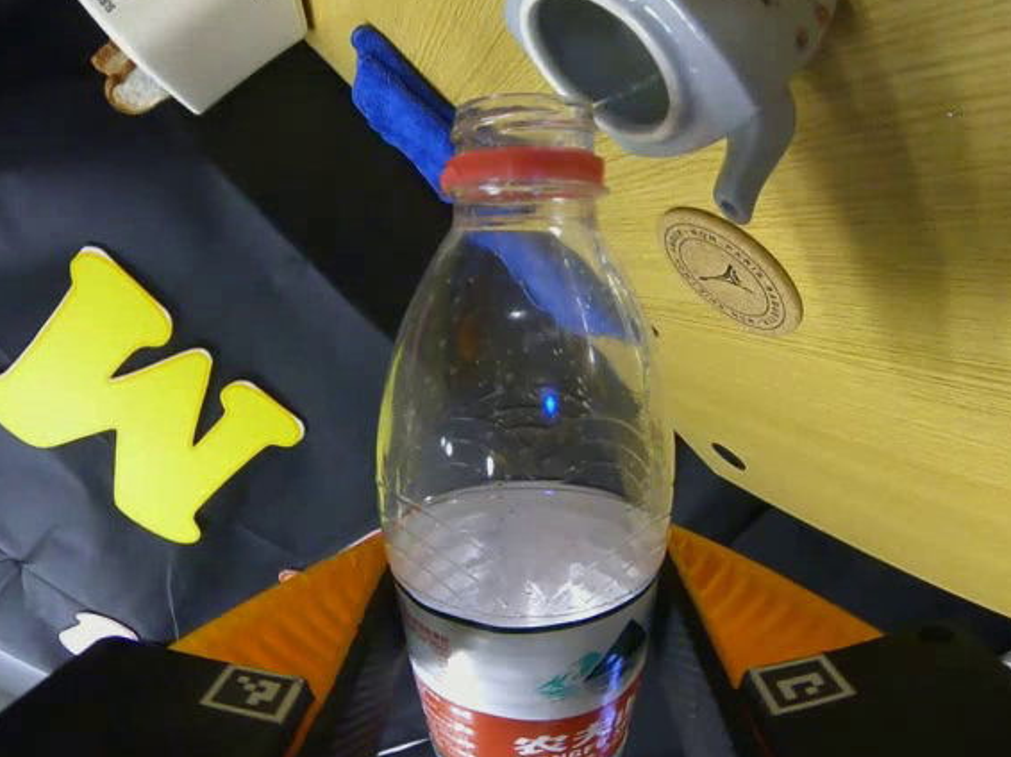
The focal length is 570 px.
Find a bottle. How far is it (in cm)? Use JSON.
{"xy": [524, 438], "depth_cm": 9.1}
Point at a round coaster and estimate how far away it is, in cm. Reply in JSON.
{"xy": [722, 259], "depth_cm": 32.6}
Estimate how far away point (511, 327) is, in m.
0.094
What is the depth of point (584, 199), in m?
0.102
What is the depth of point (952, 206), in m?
0.161
